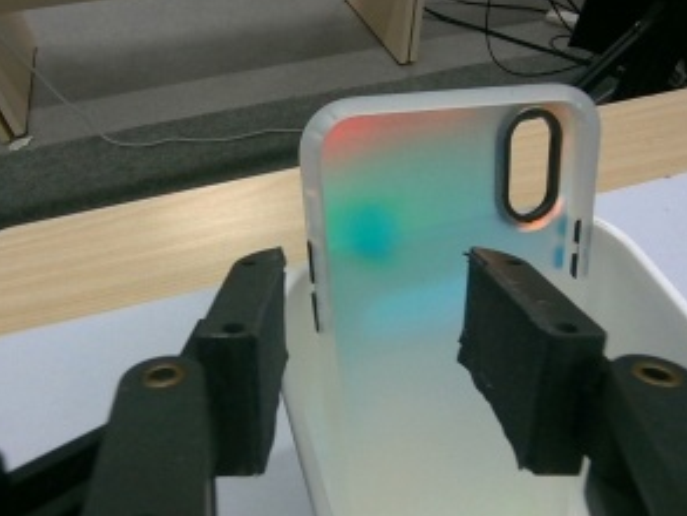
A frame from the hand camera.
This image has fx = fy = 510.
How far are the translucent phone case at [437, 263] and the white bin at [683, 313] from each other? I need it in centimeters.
About 6 centimeters.
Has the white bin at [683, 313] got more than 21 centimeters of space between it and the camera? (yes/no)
no
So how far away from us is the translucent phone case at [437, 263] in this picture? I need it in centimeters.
Somewhere near 12 centimeters.
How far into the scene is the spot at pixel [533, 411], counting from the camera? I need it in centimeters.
Looks like 8 centimeters.
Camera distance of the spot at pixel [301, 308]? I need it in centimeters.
About 12 centimeters from the camera.
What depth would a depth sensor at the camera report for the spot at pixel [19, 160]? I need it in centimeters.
The spot at pixel [19, 160] sits about 135 centimeters away.
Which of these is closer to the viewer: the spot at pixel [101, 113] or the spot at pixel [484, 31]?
The spot at pixel [101, 113] is the nearer one.
